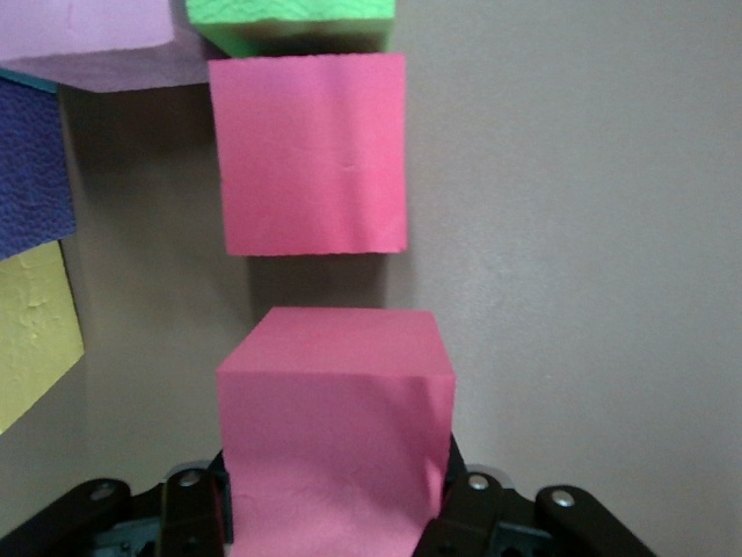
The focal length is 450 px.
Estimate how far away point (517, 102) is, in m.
0.189
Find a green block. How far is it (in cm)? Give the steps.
Pixel: (246, 28)
Opposite edges: (197, 28), (391, 28)
Size in the image = 391 − 197 = 194 px
True size ≈ 5.8 cm
Distance from the camera = focal length × true size ÷ size in the image = 450 × 5.8 ÷ 194 = 13.5 cm
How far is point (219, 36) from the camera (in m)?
0.138
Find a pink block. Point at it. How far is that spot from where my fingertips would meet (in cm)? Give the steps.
Where the fingertips would meet: at (346, 453), depth ≈ 16.4 cm
Pink block: at (336, 397), depth ≈ 10.9 cm
Forward = object depth − fingertip depth = 10.9 − 16.4 = -5.5 cm
Right of the fingertips ≈ 0.1 cm
Down from the fingertips ≈ -3.5 cm
Distance = √(forward² + right² + down²) = √((-5.5)² + 0.1² + (-3.5)²) = 6.5 cm
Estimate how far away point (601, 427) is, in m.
0.231
